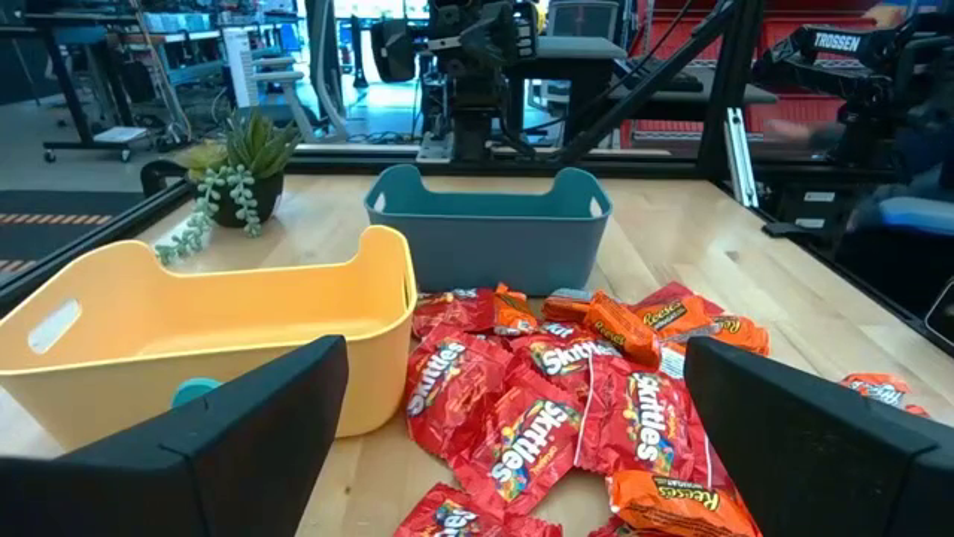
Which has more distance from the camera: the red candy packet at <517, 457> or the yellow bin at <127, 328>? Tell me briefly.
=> I think the yellow bin.
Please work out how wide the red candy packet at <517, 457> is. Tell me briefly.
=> Best guess: 0.051 meters.
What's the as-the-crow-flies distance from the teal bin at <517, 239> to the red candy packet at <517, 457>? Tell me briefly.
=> roughly 0.173 meters
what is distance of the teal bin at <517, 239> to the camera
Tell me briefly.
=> Approximately 0.375 meters.
